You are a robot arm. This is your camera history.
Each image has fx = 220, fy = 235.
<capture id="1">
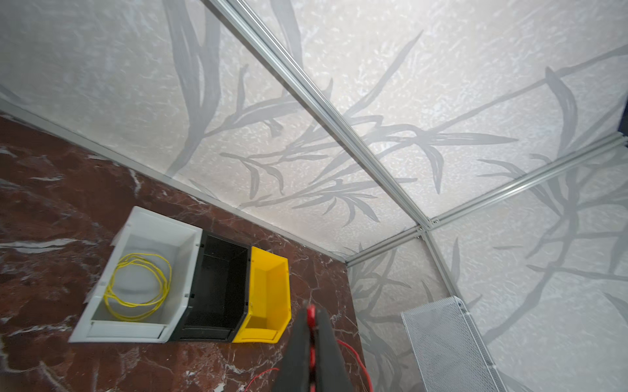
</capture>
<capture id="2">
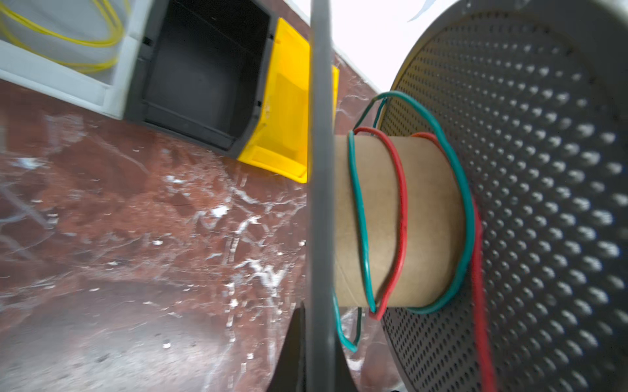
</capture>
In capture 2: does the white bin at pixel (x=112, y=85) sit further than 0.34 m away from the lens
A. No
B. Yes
A
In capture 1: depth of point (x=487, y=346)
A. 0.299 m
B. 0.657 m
B
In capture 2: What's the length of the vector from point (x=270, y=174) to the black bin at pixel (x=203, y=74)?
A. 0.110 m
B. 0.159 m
B
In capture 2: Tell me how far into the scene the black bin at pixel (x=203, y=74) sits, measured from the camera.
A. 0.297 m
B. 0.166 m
A
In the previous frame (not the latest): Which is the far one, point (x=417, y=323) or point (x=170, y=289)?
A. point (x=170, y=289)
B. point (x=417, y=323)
B
